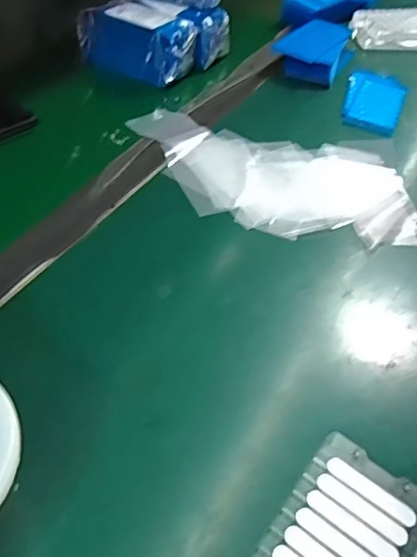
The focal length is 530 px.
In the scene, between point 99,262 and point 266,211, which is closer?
point 99,262

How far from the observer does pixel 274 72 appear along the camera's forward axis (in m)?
0.638

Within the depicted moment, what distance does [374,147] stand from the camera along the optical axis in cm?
54.4

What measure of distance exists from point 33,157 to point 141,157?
102 millimetres

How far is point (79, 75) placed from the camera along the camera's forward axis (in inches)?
25.04

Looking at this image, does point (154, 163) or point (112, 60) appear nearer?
point (154, 163)

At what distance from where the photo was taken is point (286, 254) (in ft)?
1.442

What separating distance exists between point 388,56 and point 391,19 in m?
0.049

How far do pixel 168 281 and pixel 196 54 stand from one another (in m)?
0.349

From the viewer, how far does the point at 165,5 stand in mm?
624

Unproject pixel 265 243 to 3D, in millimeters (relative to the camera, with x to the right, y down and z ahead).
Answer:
(47, -29, 444)

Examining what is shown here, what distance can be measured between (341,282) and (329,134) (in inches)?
8.19

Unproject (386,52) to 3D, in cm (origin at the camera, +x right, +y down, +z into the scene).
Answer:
(23.9, -30.5, 72.4)

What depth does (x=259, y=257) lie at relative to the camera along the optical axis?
0.430 meters

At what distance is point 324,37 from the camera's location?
0.676m

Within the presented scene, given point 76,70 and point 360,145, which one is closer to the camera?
point 360,145

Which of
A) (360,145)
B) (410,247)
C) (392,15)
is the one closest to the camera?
(410,247)

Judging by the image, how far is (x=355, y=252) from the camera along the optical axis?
17.60 inches

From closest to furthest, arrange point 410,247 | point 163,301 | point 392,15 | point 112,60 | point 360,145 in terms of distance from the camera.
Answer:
point 163,301, point 410,247, point 360,145, point 112,60, point 392,15

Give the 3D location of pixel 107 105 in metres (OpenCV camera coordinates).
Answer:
(-0.114, -0.195, 0.591)

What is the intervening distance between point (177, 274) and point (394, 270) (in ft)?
0.580

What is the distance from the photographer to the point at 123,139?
0.531 m

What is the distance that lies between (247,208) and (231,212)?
1.5cm
